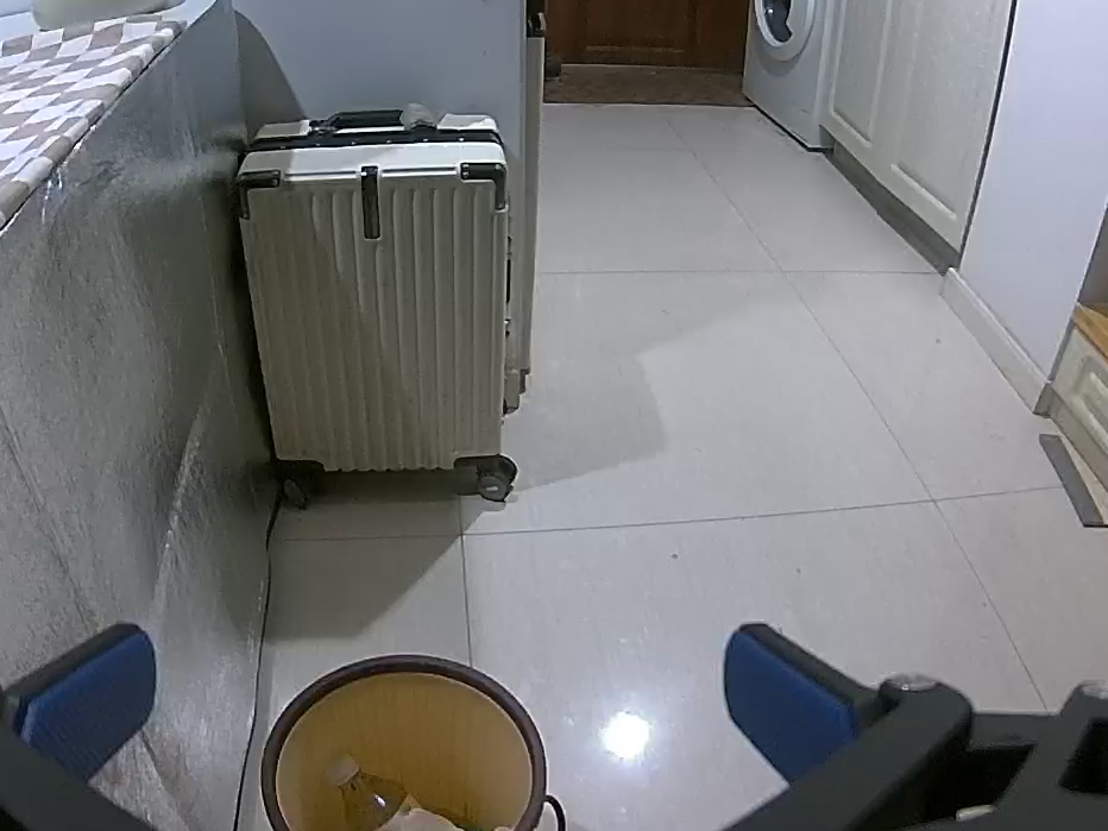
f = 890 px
Tell me how far into the scene the trash bin sits, measured from the camera. No need to be exact.

838 millimetres

Tell me how far into the scene the suitcase sits, measured from the camera. No need to be exact.

1086 millimetres

Give me the width of the suitcase, please. No need to be exact.

338 millimetres

What size is the suitcase along its longest edge? No need to be exact.

525 millimetres

